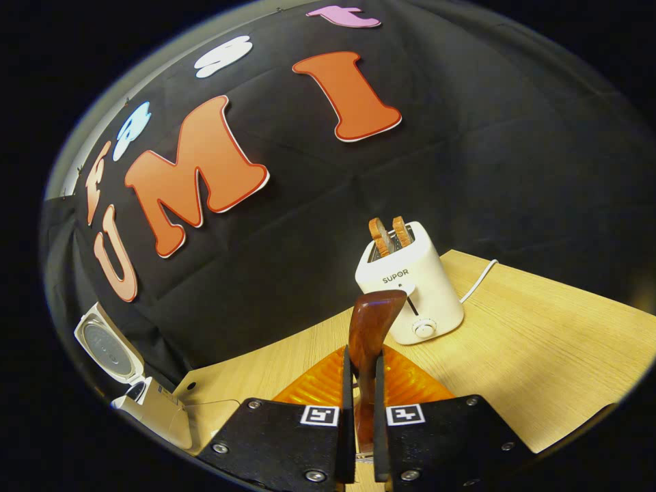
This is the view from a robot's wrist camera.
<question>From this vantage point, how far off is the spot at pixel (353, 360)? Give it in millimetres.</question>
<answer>108</answer>
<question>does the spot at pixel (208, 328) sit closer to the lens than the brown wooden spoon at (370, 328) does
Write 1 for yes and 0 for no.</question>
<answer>0</answer>
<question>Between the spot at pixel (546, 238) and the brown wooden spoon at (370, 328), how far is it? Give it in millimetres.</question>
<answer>547</answer>
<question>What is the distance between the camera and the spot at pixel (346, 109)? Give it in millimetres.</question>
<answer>374</answer>
